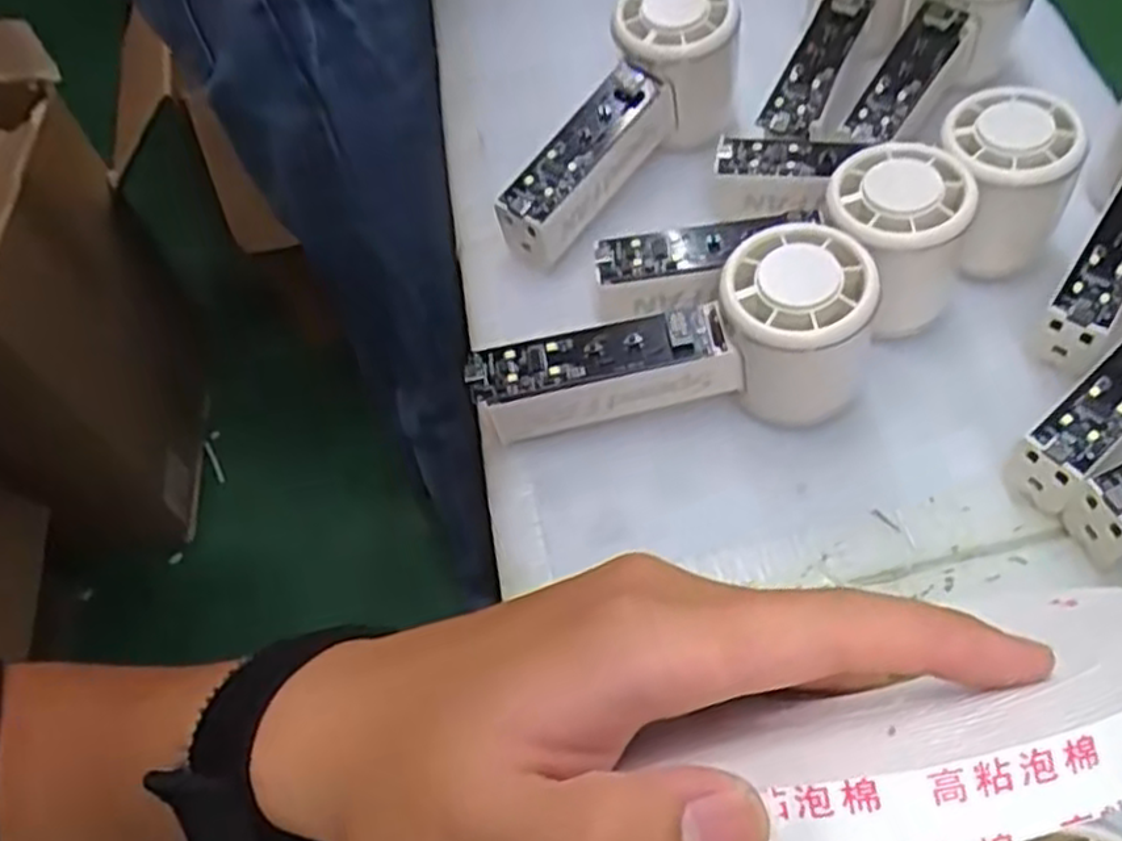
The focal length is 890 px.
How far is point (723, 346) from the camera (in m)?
0.32
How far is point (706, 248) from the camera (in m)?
0.34
